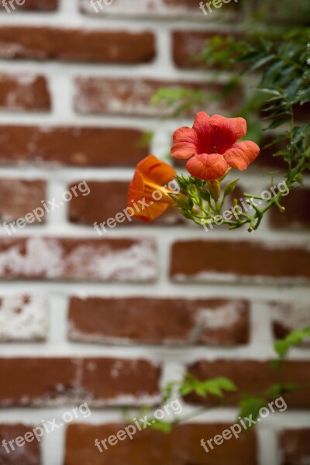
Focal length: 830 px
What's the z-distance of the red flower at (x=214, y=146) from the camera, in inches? Estimated at 25.1 inches.
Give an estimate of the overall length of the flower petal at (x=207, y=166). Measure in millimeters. Looks like 30 millimeters.
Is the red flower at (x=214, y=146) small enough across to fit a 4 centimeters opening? no
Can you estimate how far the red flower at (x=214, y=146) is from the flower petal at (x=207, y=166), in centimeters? Looks like 4.1 centimeters.
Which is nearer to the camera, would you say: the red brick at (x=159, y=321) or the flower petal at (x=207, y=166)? The flower petal is closer.
